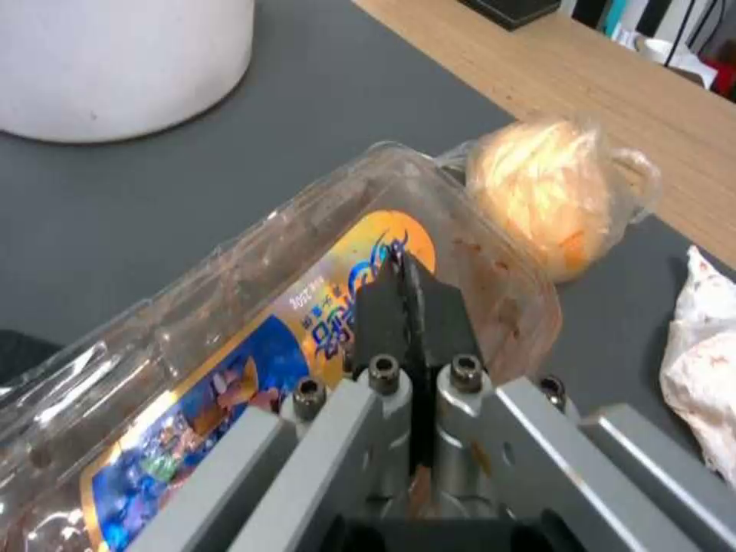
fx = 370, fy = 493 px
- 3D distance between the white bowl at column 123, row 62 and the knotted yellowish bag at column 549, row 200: 23 centimetres
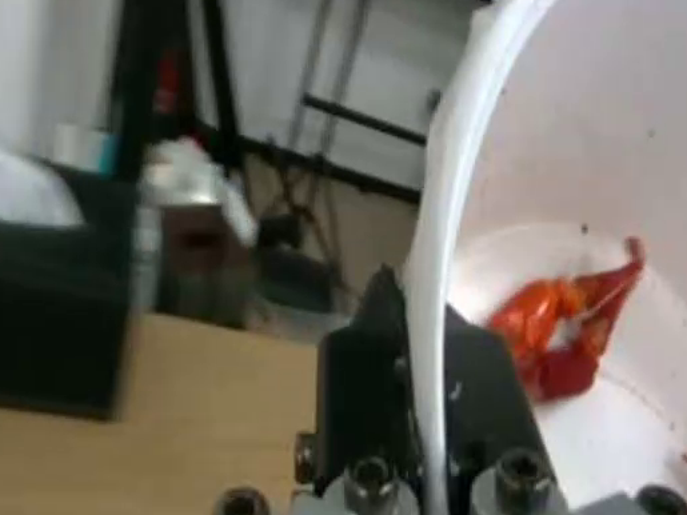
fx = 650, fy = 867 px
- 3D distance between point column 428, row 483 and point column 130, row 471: 35 centimetres
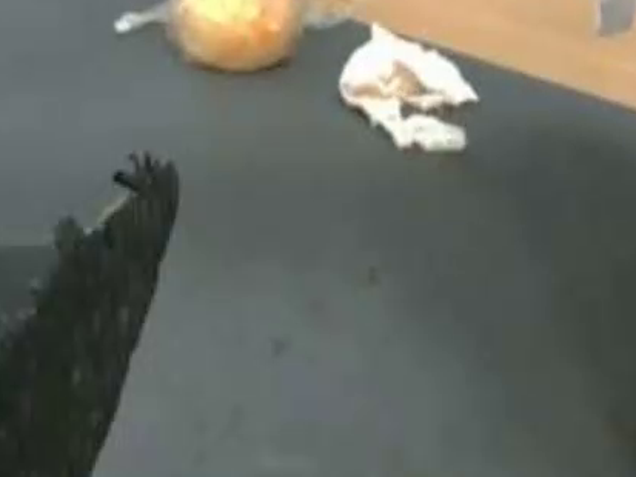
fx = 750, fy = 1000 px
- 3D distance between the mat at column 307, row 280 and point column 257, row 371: 5 centimetres
